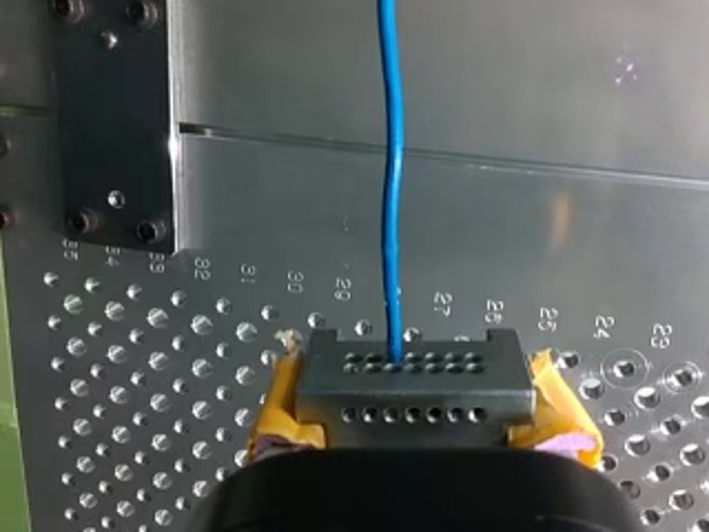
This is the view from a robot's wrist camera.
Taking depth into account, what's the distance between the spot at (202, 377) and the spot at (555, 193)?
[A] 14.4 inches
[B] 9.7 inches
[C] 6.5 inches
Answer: [C] 6.5 inches
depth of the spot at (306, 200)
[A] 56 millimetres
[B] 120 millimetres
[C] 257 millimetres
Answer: [C] 257 millimetres
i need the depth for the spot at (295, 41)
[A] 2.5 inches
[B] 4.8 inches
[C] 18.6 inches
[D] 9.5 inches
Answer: [D] 9.5 inches
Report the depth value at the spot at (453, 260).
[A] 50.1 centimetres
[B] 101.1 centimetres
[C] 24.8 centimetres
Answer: [C] 24.8 centimetres
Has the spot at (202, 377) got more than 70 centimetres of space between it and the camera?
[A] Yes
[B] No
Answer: [B] No
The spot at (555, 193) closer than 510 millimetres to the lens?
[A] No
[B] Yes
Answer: [B] Yes
